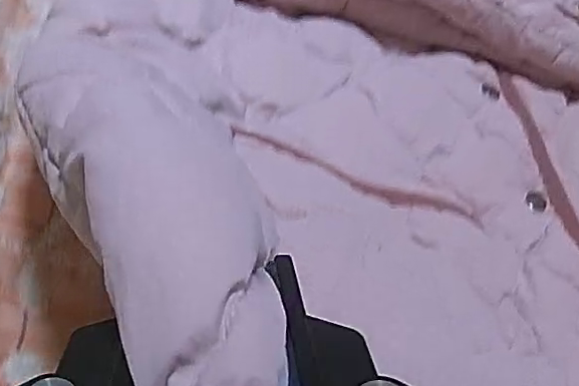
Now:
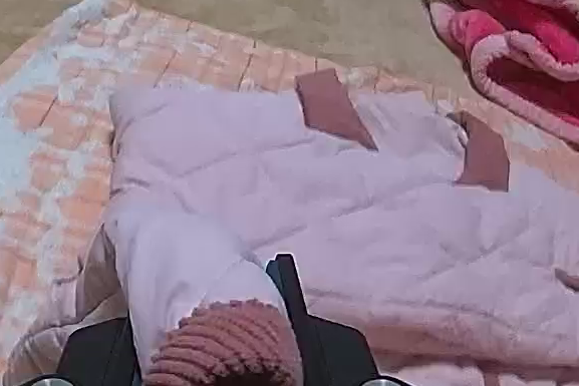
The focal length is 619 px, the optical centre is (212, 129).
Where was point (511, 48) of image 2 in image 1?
out of view
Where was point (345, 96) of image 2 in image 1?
out of view
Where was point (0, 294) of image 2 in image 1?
out of view
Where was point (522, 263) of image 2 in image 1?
out of view
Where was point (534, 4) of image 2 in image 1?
out of view
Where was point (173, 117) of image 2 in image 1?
out of view
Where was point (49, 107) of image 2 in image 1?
out of view
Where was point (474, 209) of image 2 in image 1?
out of view
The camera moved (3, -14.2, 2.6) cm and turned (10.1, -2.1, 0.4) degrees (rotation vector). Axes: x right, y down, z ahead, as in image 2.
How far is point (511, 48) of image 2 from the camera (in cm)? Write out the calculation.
Match in image 1: out of view, so can't triangulate
Depth: about 77.9 cm
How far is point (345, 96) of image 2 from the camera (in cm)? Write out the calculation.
Match in image 1: out of view, so can't triangulate
Depth: about 58.4 cm
